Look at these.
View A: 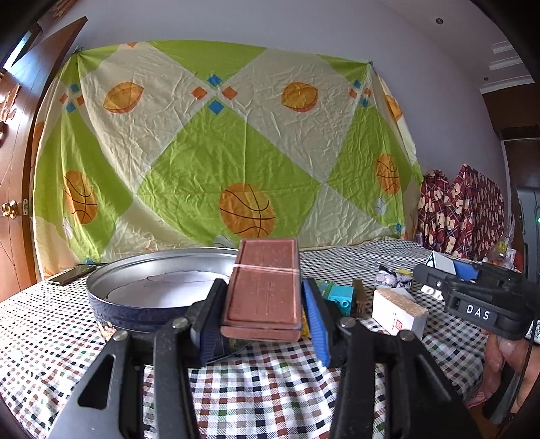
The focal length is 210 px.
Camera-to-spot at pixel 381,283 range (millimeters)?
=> ~294 millimetres
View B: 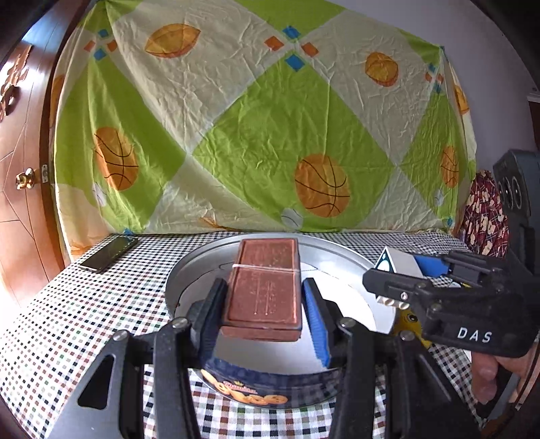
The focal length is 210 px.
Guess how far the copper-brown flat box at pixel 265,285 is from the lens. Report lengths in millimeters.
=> ~116 millimetres
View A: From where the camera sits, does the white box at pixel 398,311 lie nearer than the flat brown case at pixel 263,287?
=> nope
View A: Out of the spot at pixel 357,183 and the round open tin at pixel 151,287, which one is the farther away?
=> the spot at pixel 357,183
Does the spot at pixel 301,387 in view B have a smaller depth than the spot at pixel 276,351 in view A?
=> yep
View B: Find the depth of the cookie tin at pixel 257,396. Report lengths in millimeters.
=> ~126 millimetres
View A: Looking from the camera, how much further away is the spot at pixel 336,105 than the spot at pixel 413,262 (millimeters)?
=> ~169 millimetres
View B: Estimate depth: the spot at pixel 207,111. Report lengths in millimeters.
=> ~385 millimetres
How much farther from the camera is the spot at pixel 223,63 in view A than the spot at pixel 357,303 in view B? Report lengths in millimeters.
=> 223 millimetres
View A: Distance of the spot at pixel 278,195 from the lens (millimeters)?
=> ~580 millimetres
